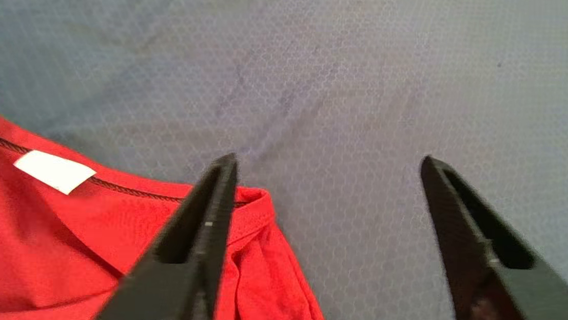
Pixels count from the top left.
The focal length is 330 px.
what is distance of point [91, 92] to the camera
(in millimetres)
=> 218 mm
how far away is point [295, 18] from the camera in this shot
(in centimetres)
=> 28.1 cm
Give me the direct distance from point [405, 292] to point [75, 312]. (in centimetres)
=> 17.0 cm
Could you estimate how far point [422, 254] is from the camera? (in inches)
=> 7.8 in
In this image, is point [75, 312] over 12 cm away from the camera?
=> yes
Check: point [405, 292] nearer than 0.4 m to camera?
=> yes
